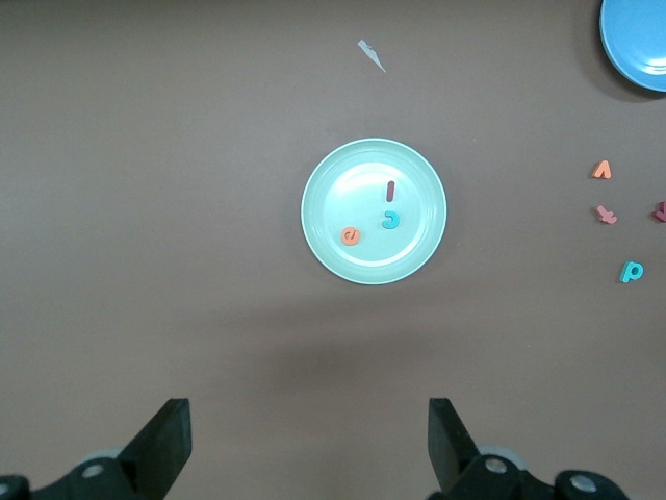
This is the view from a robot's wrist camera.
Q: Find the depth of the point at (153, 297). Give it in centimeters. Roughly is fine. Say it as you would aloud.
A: fifty-eight centimetres
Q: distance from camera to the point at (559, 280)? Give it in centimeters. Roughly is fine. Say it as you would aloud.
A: fifty-eight centimetres
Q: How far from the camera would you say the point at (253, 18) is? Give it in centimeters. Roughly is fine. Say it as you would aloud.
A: fifty-four centimetres
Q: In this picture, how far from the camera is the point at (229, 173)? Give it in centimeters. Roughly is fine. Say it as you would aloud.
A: fifty-six centimetres
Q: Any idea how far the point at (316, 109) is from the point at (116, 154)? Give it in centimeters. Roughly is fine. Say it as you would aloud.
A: twenty-nine centimetres
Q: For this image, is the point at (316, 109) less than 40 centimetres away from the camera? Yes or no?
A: no
